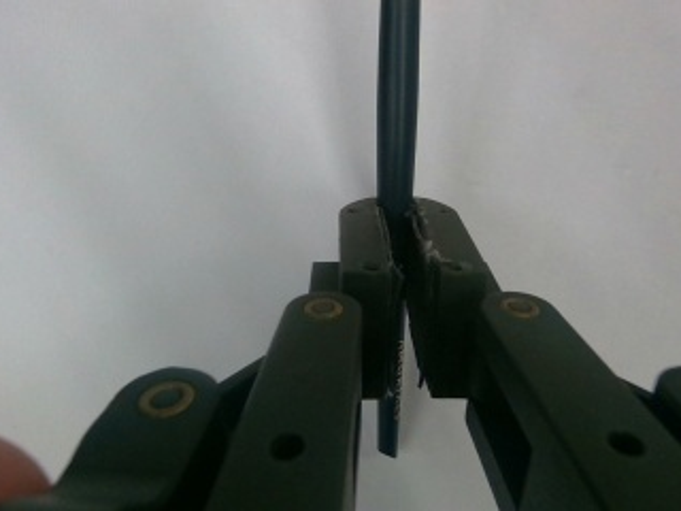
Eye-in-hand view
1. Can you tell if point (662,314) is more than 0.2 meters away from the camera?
No.
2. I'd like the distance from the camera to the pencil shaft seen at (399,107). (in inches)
3.8 inches.
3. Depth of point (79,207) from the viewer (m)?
0.132 meters.
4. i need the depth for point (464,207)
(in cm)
12.3 centimeters.
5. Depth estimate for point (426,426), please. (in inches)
5.0 inches.
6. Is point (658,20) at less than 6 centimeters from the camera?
No.
